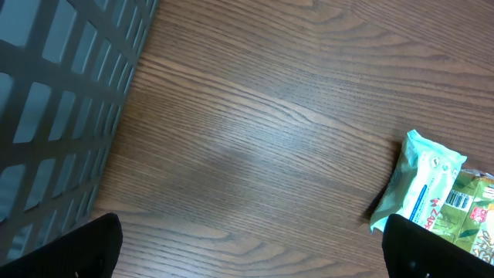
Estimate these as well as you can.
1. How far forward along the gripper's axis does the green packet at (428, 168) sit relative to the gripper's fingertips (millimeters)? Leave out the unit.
161
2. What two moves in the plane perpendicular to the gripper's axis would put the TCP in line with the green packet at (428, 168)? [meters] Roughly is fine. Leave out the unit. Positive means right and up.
[0.20, -0.08]
